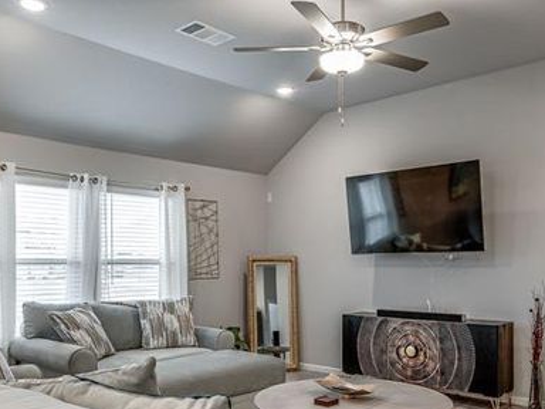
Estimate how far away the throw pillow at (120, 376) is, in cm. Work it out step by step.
Endpoints: (77, 377), (155, 370)
Real size: about 25.0 cm
Size in the image = sqrt((155 - 77)^2 + (377 - 370)^2) = 78 px
Focal length: about 550 px
Depth = focal length * real size / size in the image = 550 * 25.0 / 78 = 176.3 cm
